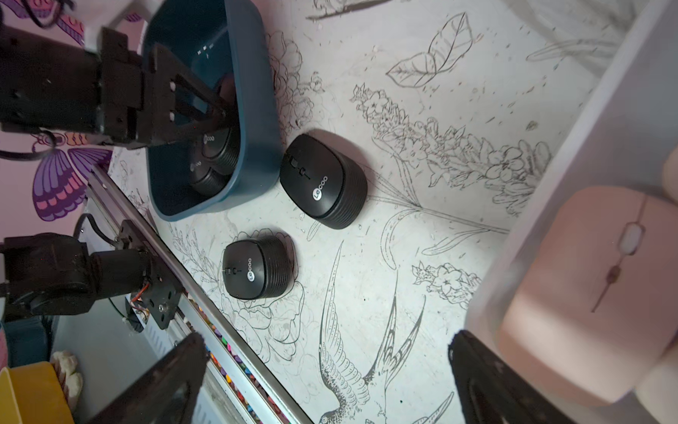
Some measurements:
Q1. How much distance lies between pixel 343,204 and the blue box at 263,108, point to point (inches)? Leave out the unit.
A1. 4.8

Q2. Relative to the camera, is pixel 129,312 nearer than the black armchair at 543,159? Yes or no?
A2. not in this picture

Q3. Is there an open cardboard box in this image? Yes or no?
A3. no

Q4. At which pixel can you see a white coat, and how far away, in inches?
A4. white coat not visible

